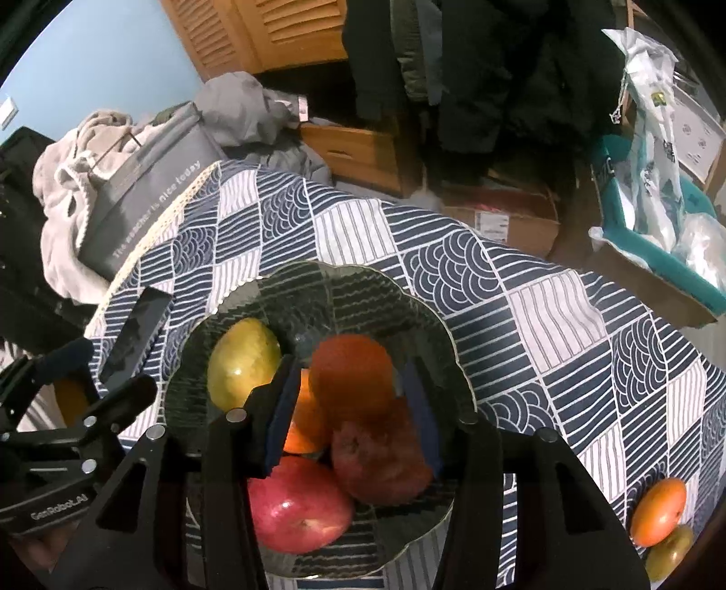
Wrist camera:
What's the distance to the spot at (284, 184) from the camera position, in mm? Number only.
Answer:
333
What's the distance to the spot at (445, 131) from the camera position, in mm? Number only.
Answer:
370
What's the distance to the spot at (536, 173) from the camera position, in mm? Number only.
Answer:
499
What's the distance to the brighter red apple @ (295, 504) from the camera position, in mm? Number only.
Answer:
125
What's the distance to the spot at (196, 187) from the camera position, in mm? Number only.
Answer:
391
